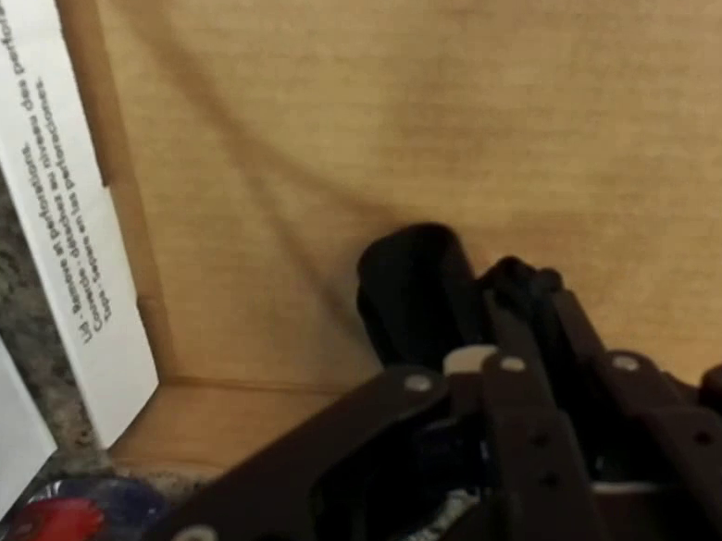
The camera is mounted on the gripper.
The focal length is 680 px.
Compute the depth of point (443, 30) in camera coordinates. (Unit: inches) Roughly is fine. It's roughly 7 inches from the lens.
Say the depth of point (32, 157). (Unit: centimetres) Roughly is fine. Approximately 19 centimetres.
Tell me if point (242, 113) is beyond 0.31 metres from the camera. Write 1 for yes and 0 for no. 0
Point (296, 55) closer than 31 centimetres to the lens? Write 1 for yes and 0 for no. 1
